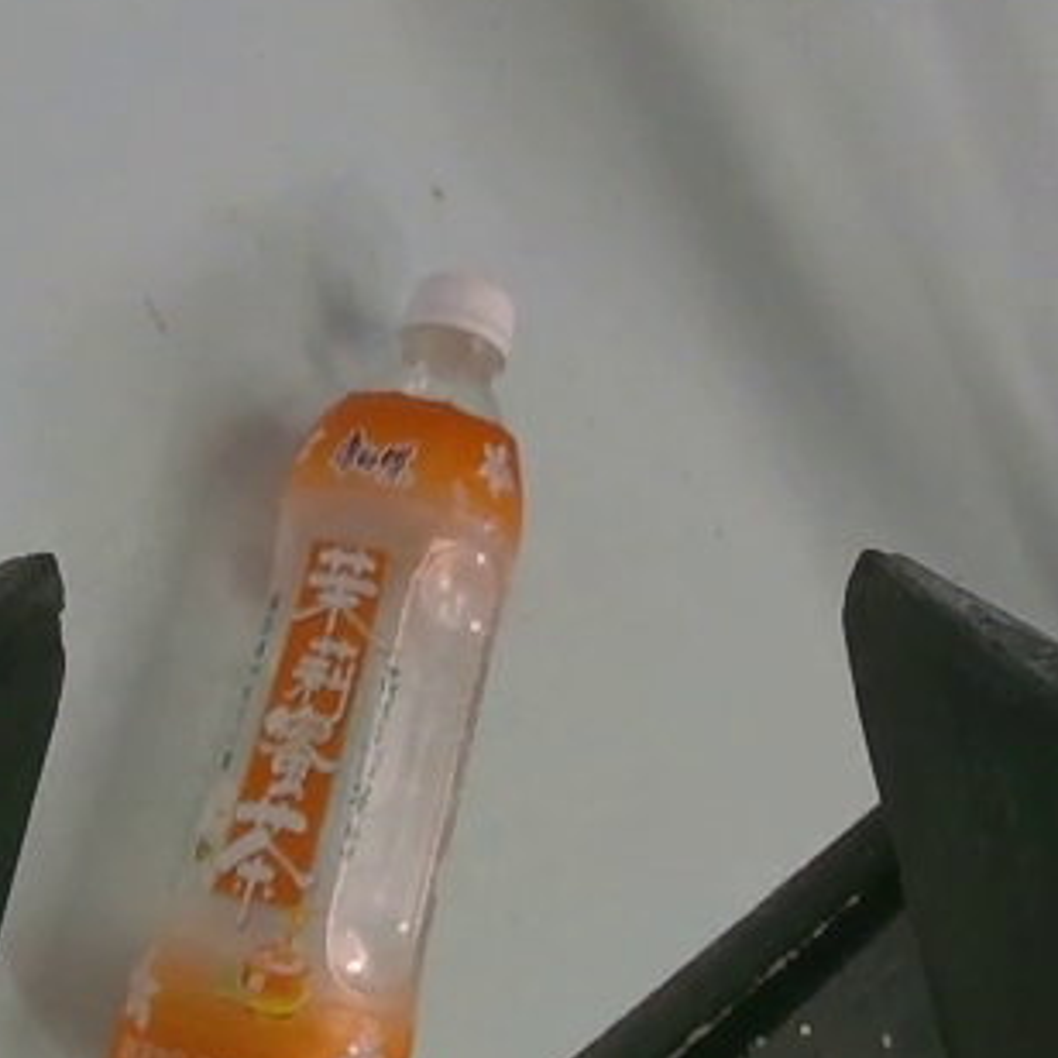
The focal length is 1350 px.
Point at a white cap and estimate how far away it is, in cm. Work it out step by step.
Position in the image: (468, 304)
Edge pixels: (414, 294), (512, 324)
Span in pixels = sqrt((512 - 414)^2 + (324 - 294)^2) = 102 px
Physical span ≈ 2.8 cm
Depth = focal length * physical span / span in pixels = 1350 * 2.8 / 102 = 37.1 cm
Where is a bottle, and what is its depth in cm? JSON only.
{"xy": [262, 1032], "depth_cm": 27.2}
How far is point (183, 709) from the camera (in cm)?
33.8
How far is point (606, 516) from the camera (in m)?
0.43
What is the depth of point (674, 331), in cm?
46.1
